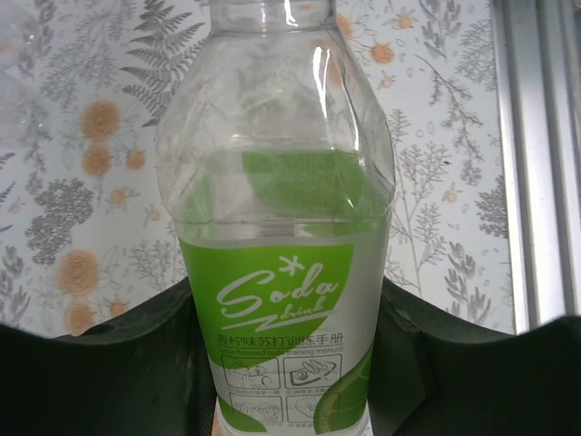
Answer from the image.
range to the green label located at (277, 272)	7.8 cm.
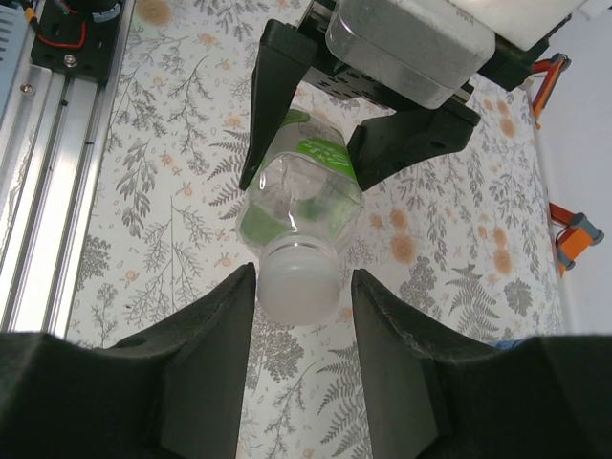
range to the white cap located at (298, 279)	14.3 cm.
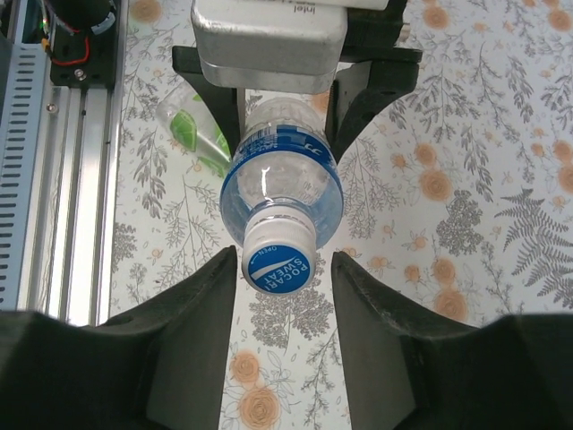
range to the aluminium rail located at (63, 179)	39.0 cm.
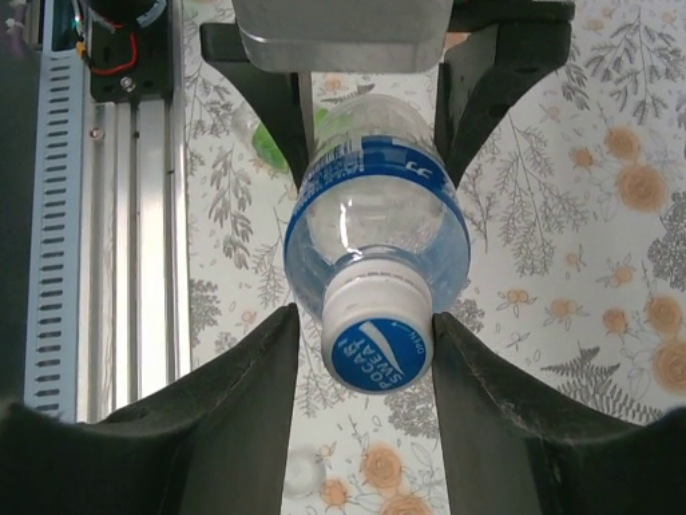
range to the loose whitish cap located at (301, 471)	38.5 cm.
